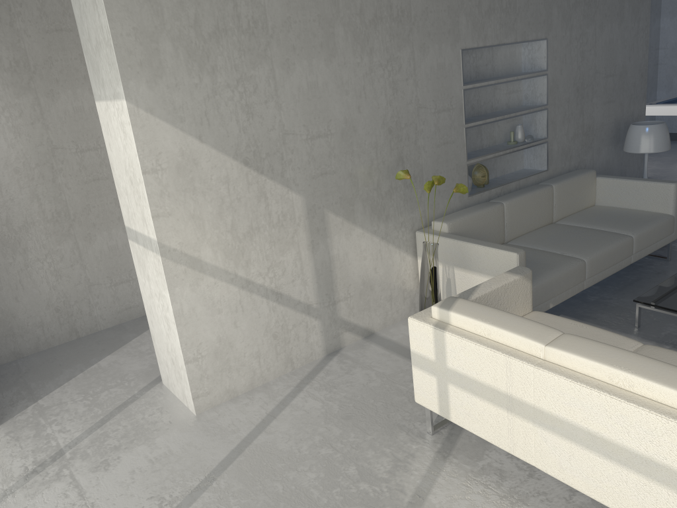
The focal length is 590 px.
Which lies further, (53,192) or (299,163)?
(53,192)

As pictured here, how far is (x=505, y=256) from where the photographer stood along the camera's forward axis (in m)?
3.27

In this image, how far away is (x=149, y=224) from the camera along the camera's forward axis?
284cm

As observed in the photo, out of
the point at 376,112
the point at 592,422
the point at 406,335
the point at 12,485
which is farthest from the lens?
the point at 406,335

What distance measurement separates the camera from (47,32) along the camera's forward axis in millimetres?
3814

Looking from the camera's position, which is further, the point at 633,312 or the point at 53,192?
the point at 53,192

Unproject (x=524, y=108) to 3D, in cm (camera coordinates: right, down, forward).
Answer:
(141, -110, 444)

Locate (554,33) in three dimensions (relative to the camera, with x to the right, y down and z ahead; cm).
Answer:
(160, -164, 435)

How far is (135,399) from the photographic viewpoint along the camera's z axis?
3.36 m

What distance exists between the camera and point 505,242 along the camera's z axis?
13.4 ft

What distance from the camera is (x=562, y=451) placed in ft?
6.86

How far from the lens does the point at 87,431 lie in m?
3.10

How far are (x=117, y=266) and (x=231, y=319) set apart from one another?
164 cm

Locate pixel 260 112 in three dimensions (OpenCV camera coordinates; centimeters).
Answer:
(-40, -73, 303)

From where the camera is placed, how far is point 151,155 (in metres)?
2.73

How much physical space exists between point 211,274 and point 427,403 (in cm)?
126

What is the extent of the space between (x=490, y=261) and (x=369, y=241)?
29.1 inches

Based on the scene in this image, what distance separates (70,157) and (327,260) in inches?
78.7

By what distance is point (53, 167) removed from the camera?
399cm

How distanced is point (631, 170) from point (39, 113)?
4906 mm

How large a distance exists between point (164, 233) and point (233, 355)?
0.79 metres

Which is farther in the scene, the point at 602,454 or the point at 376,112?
the point at 376,112

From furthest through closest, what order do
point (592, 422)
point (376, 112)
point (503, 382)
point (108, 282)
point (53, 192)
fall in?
point (108, 282) > point (53, 192) > point (376, 112) > point (503, 382) > point (592, 422)
